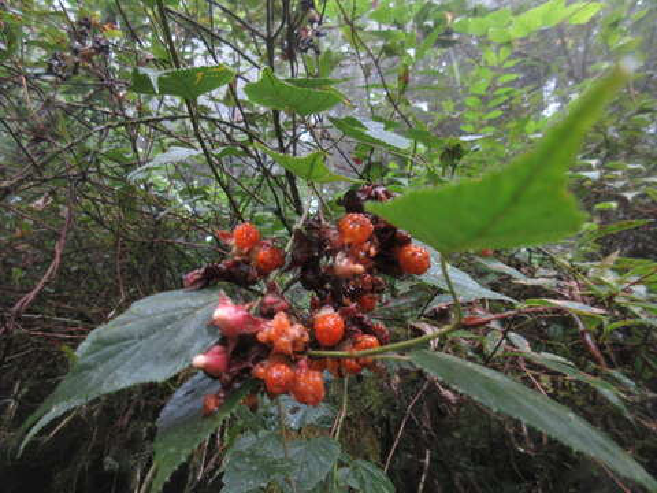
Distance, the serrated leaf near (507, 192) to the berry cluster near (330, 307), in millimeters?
88
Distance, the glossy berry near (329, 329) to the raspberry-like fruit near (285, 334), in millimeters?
16
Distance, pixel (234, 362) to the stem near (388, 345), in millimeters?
52
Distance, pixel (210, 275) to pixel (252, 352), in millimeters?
41
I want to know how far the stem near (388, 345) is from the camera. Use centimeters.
13.5
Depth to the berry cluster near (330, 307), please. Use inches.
6.5
